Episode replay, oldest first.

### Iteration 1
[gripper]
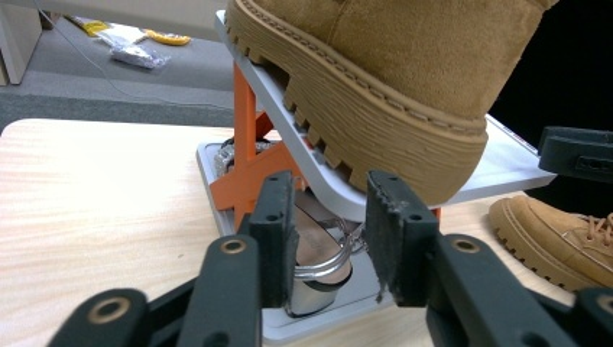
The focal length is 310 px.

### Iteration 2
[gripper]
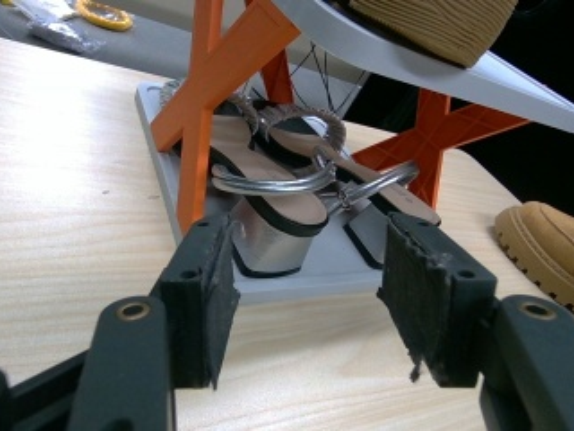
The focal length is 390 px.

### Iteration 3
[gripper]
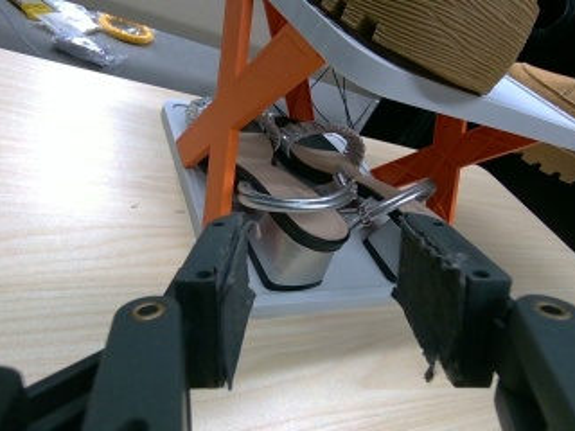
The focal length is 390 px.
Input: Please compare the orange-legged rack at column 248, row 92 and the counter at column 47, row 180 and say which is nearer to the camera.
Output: the orange-legged rack
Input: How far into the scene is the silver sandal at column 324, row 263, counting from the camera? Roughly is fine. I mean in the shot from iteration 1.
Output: 22 centimeters
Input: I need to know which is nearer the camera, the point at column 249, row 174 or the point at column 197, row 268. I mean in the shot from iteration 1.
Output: the point at column 249, row 174
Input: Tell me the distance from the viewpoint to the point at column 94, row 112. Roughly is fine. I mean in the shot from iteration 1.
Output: 131 centimeters
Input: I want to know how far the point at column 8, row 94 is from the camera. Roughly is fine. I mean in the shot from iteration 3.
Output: 32 centimeters
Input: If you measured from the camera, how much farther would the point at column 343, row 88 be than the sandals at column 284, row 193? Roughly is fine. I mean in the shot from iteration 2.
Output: 162 centimeters
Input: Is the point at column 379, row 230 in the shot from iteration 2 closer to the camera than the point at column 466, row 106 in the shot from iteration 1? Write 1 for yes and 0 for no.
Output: 0
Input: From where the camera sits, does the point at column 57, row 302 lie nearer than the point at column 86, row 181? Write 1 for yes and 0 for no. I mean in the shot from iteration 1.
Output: 1
